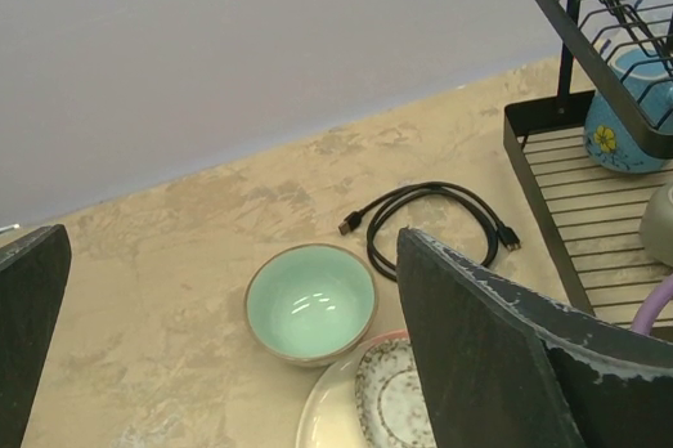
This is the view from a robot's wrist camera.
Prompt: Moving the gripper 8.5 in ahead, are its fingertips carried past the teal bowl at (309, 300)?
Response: yes

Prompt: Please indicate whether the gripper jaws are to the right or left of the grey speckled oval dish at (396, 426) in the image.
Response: left

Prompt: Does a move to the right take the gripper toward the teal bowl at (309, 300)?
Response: yes

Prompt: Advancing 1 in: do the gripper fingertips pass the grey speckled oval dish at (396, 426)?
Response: no

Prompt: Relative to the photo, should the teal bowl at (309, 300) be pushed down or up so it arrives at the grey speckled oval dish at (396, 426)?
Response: down

